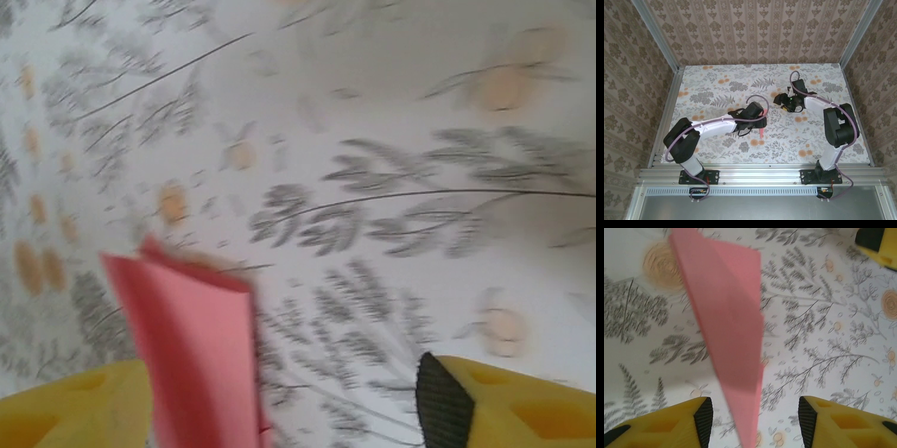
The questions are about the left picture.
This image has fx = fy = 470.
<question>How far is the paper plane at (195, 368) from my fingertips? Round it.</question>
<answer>about 5 in</answer>
